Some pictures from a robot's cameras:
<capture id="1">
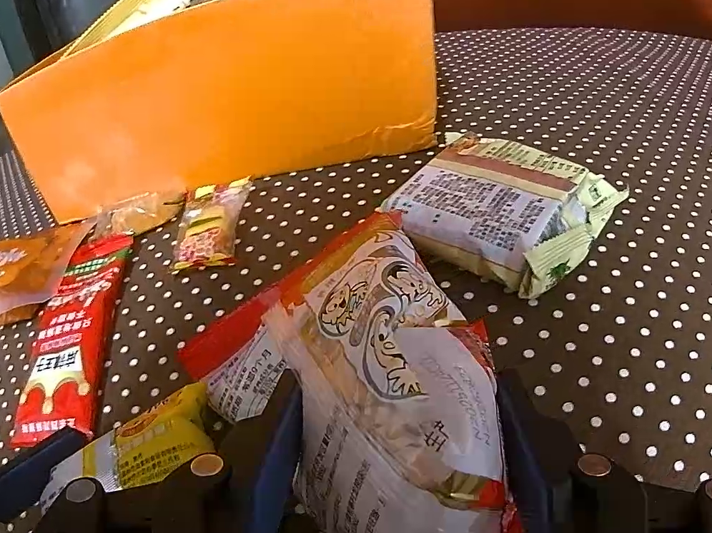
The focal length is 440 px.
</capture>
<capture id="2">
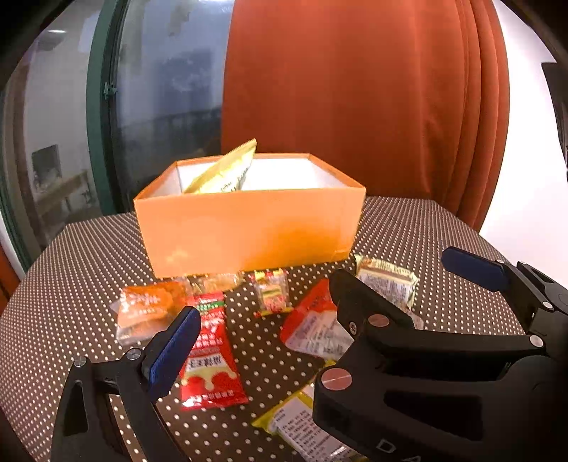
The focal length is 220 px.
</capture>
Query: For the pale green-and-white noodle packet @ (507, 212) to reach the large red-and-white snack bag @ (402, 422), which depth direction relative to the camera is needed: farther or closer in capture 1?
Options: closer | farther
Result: closer
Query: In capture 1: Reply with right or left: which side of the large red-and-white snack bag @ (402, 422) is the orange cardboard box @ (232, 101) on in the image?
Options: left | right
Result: left
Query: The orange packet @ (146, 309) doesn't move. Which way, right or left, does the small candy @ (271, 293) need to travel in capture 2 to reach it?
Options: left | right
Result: left
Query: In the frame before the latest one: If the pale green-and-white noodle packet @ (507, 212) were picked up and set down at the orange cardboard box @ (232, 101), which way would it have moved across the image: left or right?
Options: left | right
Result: left
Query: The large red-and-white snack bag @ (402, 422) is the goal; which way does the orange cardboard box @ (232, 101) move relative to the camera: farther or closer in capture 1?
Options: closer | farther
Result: closer
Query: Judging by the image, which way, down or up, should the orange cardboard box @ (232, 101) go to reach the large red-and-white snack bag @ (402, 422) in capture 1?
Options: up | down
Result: down
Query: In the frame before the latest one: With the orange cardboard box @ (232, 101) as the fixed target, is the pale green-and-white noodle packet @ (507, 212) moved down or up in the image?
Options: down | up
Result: up
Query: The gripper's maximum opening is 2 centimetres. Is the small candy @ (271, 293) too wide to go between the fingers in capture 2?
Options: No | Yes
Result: Yes
